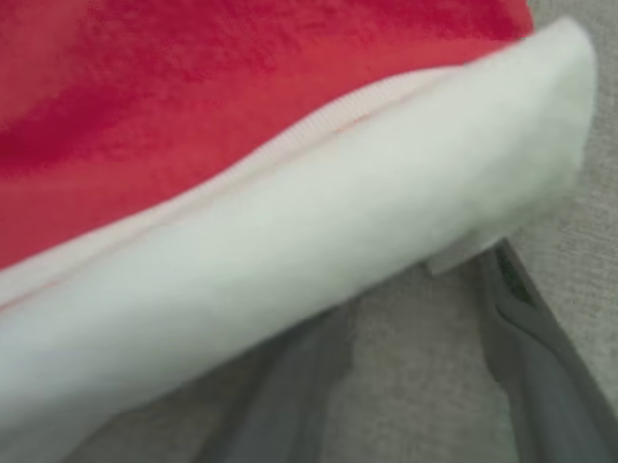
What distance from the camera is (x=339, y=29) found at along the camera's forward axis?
0.357 feet

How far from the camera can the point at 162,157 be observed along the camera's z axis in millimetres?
107

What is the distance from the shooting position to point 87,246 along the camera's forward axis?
9.7 cm

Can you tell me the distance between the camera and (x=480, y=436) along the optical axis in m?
0.08

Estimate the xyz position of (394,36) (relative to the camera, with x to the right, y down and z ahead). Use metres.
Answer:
(0.019, -0.045, 0.108)

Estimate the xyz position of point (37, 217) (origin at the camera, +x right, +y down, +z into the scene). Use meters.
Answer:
(-0.050, -0.003, 0.101)

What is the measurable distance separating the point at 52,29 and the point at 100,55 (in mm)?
11

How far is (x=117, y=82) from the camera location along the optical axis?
4.28 inches

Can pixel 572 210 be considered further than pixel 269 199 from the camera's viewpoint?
Yes

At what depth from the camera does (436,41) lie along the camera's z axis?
0.11 meters

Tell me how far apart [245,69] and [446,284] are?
0.06 m

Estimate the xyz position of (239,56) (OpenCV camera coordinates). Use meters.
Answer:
(-0.015, -0.039, 0.110)

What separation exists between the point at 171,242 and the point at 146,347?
1.3 centimetres

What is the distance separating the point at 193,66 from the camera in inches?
4.32

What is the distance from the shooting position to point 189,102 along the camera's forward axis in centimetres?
11.0

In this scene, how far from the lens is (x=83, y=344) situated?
0.206 ft

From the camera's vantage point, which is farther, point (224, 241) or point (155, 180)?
point (155, 180)

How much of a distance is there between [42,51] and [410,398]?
0.331 feet

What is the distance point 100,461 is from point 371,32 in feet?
0.32

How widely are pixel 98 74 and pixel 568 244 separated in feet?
0.35
